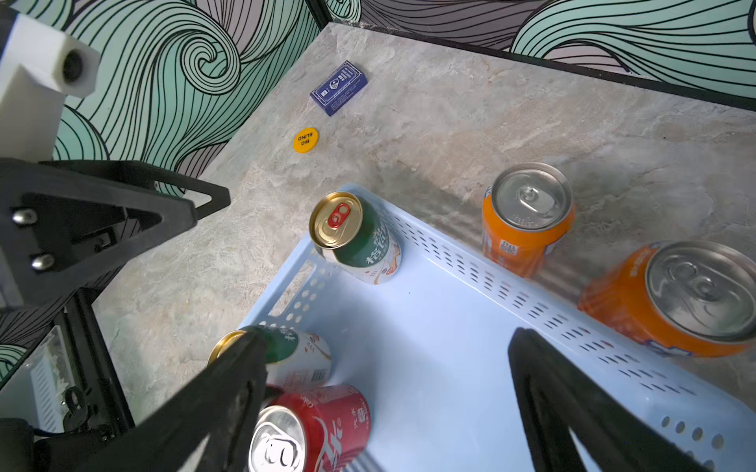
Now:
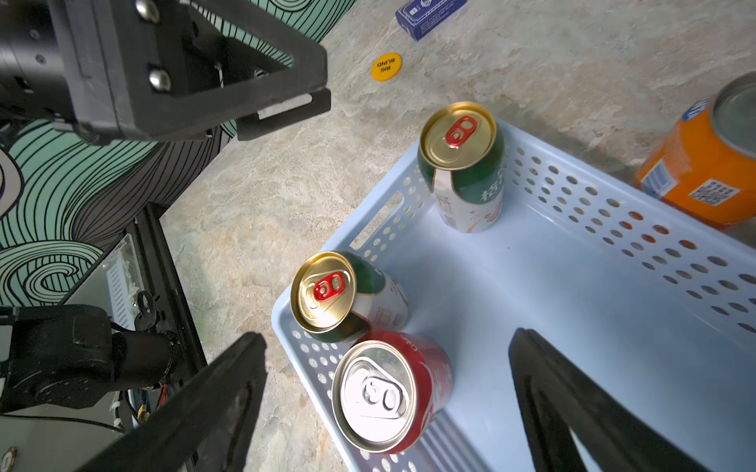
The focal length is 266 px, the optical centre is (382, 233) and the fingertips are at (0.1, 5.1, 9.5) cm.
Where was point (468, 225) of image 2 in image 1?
[371, 279]
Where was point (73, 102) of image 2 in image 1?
out of view
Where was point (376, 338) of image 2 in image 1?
[277, 403]
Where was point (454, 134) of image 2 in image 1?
[334, 218]
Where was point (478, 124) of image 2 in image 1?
[351, 208]
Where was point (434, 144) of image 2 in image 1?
[320, 227]
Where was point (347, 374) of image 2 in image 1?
[254, 440]
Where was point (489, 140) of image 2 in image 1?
[359, 220]
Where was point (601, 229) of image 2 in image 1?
[466, 272]
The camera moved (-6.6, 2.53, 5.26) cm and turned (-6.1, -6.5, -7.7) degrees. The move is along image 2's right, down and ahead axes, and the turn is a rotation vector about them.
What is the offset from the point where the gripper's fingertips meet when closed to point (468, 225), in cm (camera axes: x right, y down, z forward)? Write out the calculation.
Match in image 1: (371, 279)
Lens distortion: small
Without the rotation = (371, 279) rotated by (6.1, 6.5, 7.7) degrees = (397, 250)
Disparity in x = 397 - 468 = -71 px
Pixels from centre = 397 - 382 = 15 px
Depth = (focal length · move right - pixels from centre · move ahead) / disparity = (266 · (-6.6) - 15 · 5.26) / (-71) = (-1755.6 - 78.9) / (-71) = -1834.5 / (-71) = 25.8 cm
Right of the camera = (x - centre x) · depth / focal length = (468 - 382) · 25.8 / 266 = 8.3 cm
Down from the camera = (y - centre y) · depth / focal length = (225 - 233) · 25.8 / 266 = -0.8 cm
From the fingertips = (right, down, depth) - fingertips = (8.3, -0.8, 25.8) - (0.1, 5.1, 9.5) = (8.2, -5.9, 16.3) cm
Between the fingers? no
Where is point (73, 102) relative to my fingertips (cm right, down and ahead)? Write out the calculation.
Match in image 1: out of view, so can't triangulate
Depth ≈ 10.3 cm
Right of the camera ≈ -12.0 cm
Down from the camera ≈ -4.8 cm
From the fingertips = (right, down, depth) - fingertips = (-12.0, -4.8, 10.3) - (0.1, 5.1, 9.5) = (-12.1, -9.9, 0.8) cm
Between the fingers? no
